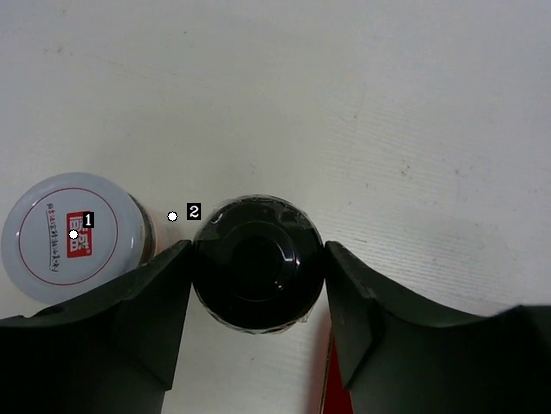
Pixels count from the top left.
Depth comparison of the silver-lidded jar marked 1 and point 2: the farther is point 2.
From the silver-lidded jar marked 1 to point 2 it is 0.100 metres.
